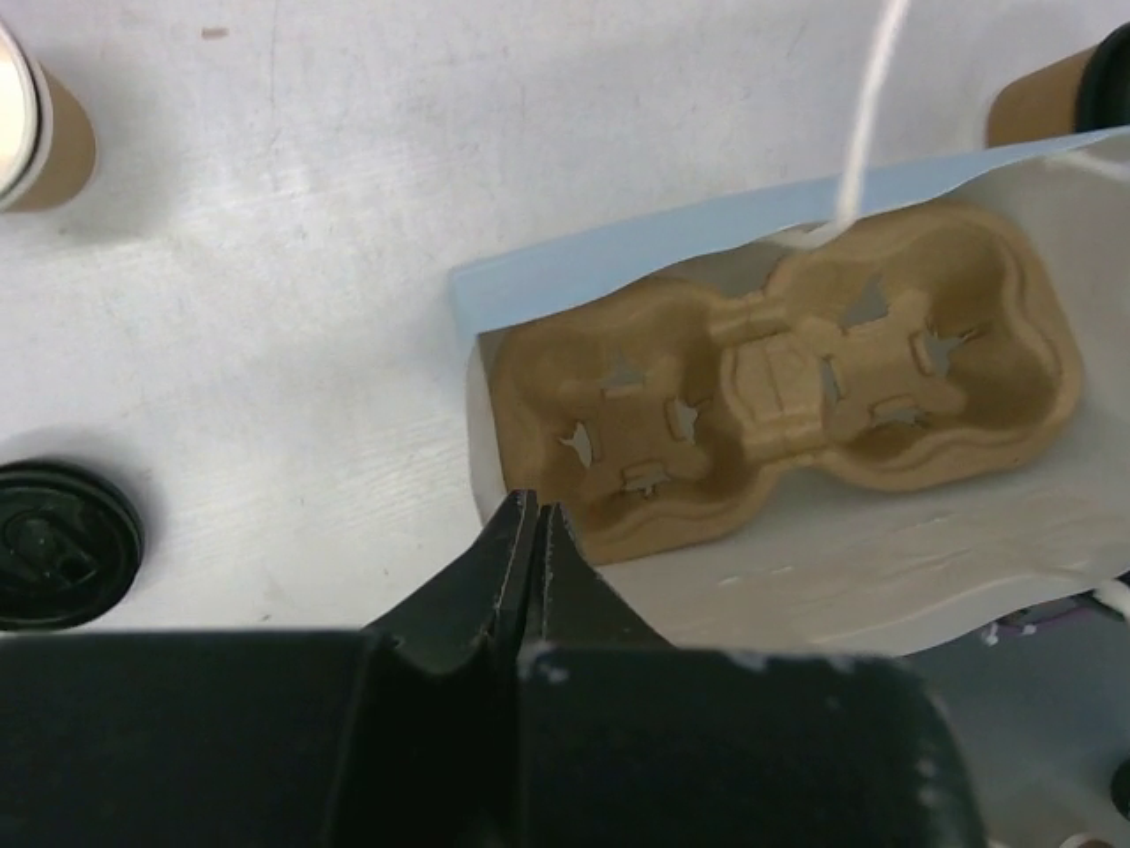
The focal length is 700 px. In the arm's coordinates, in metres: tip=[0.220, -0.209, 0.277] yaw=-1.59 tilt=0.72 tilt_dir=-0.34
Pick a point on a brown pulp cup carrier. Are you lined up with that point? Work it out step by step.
Brown pulp cup carrier: at (777, 378)
Going straight down, the gripper lands at: (433, 367)
Error right in the image ~ 0.116 m
Error up in the image ~ 0.013 m
Image right, in the arm's axes = (cos(yaw), sin(yaw)) = (cos(-1.59), sin(-1.59)) = (-0.019, -1.000)
Image up, in the arm's axes = (-sin(yaw), cos(yaw)) = (1.000, -0.019)
Move = error right * image right + error up * image up = 0.116 * (-0.019, -1.000) + 0.013 * (1.000, -0.019) = (0.011, -0.116) m
Target = tip + move = (0.220, -0.209) + (0.011, -0.116) = (0.231, -0.325) m
Distance to move = sqrt(0.011**2 + (-0.116)**2) = 0.117 m
Lined up (within 0.02 m)? 0.117 >= 0.02, so no
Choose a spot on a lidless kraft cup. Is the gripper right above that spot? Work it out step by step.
Lidless kraft cup: at (36, 133)
Going straight down, the gripper lands at: (433, 367)
Error right in the image ~ -0.151 m
Error up in the image ~ 0.101 m
Image right, in the arm's axes = (cos(yaw), sin(yaw)) = (cos(-1.59), sin(-1.59)) = (-0.019, -1.000)
Image up, in the arm's axes = (-sin(yaw), cos(yaw)) = (1.000, -0.019)
Move = error right * image right + error up * image up = -0.151 * (-0.019, -1.000) + 0.101 * (1.000, -0.019) = (0.104, 0.149) m
Target = tip + move = (0.220, -0.209) + (0.104, 0.149) = (0.324, -0.060) m
Distance to move = sqrt(0.104**2 + 0.149**2) = 0.182 m
Lined up (within 0.02 m)? 0.182 >= 0.02, so no
